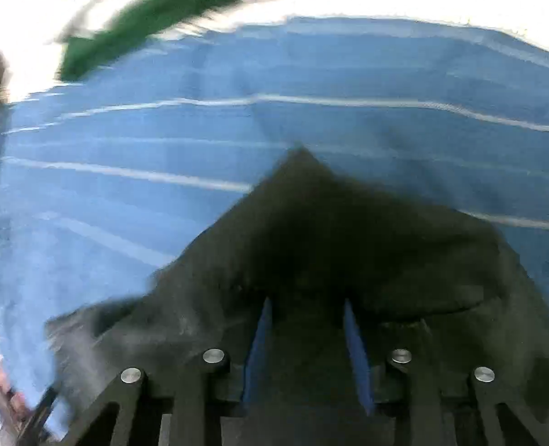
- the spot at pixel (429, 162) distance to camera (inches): 7.3
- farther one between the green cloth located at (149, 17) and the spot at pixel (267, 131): green cloth located at (149, 17)
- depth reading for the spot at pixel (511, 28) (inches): 6.2
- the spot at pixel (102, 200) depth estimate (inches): 12.5
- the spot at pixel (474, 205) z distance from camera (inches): 6.7
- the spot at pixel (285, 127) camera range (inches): 9.0
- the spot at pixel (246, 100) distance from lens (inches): 9.6
